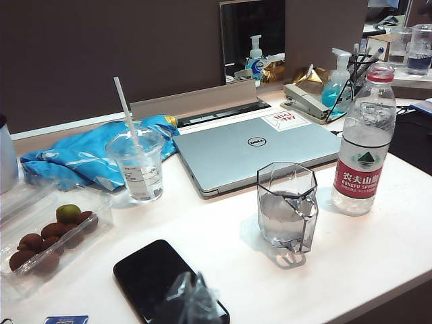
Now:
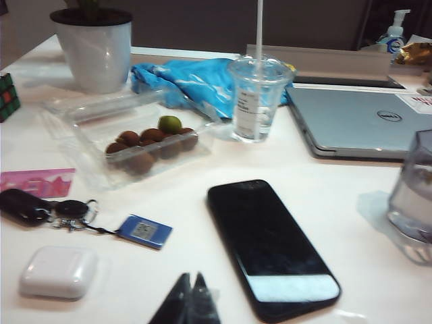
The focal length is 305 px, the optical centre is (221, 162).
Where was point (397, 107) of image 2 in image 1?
[263, 130]
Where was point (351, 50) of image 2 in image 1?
[221, 84]
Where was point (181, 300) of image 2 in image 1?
on the gripper
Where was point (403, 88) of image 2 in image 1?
[269, 106]
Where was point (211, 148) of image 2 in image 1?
[113, 221]
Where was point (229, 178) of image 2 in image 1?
[133, 246]
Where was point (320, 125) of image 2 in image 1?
[202, 169]
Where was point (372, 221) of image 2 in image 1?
[251, 242]
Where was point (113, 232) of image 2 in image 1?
out of view
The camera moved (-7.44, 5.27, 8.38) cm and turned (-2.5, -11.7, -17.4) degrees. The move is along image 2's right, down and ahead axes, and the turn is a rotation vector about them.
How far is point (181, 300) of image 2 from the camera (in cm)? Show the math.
Same point in image 1: it moves with the camera, so can't triangulate
Depth ≈ 8.3 cm
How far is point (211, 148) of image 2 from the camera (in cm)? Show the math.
Same point in image 1: (113, 221)
Lens distortion: small
With the camera's turn undone = (113, 221) rotated by (2.5, 11.7, 17.4) degrees = (169, 181)
Parallax in x = 169 - 211 = -42 px
Pixels from centre = 169 - 221 = -52 px
Depth = (focal length · move right - pixels from centre · move ahead) / parallax = (305 · (-7.44) - (-52) · 8.38) / (-42) = (-2269.2 - (-435.76)) / (-42) = -1833.44 / (-42) = 43.7 cm
